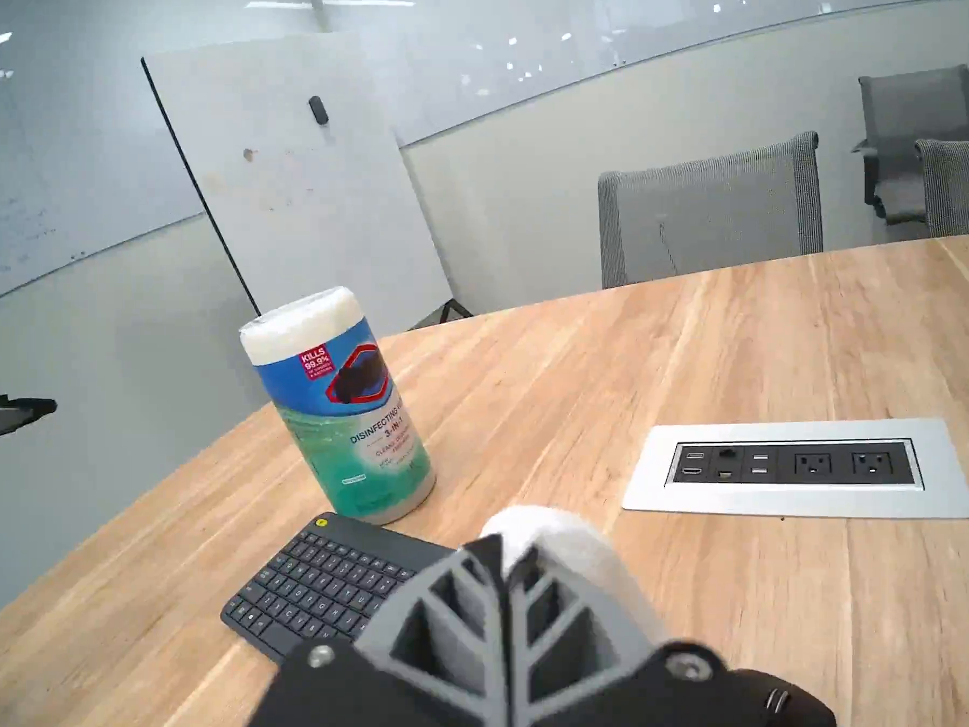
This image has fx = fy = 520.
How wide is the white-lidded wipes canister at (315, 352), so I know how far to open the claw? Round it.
Roughly 10 cm.
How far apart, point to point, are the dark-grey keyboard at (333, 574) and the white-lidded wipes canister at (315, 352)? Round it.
Roughly 18 cm.
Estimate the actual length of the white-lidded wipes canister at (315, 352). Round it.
Roughly 22 cm.
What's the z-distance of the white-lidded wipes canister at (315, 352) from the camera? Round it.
Roughly 42 cm.
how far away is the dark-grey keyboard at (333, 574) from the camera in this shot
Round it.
Roughly 42 cm.
